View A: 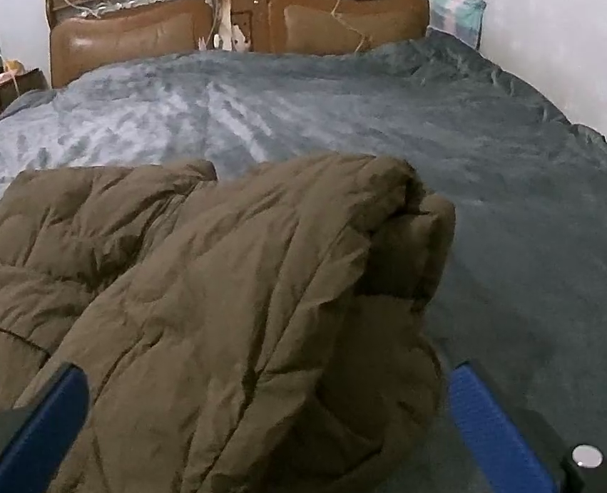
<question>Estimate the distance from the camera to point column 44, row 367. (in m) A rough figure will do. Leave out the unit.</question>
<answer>0.25</answer>
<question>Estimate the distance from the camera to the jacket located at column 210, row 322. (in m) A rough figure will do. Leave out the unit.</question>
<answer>0.23</answer>
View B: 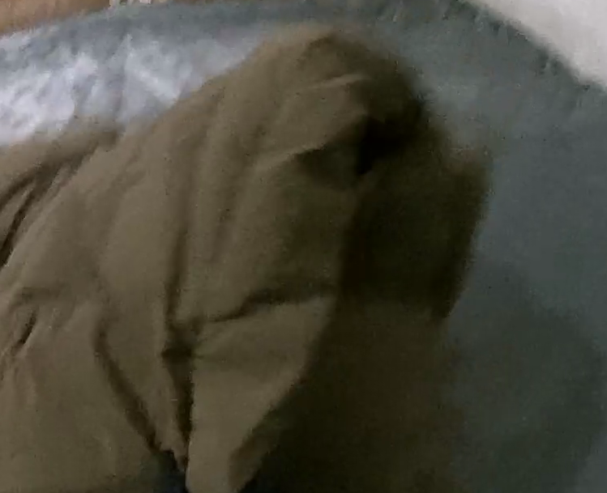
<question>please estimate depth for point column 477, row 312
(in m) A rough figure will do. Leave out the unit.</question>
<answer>0.37</answer>
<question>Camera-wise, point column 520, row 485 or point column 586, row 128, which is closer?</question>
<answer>point column 520, row 485</answer>
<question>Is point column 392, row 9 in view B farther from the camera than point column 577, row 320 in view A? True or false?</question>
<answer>True</answer>
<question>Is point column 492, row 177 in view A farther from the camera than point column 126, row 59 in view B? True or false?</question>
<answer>False</answer>
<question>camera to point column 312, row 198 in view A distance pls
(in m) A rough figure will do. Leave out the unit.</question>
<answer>0.27</answer>
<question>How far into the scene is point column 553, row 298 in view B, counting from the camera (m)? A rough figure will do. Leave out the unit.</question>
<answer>0.38</answer>
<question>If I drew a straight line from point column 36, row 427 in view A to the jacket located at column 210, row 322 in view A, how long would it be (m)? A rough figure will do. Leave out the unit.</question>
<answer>0.16</answer>
